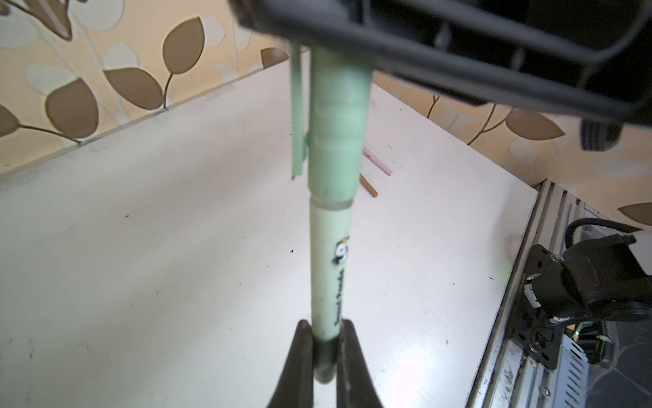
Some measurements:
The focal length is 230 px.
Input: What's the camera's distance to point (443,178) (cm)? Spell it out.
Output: Forty-nine centimetres.
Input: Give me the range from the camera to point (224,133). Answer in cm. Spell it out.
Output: Forty-seven centimetres.
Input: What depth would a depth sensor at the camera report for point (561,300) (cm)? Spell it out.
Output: Thirty-three centimetres.
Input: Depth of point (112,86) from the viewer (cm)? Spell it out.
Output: Forty-one centimetres.
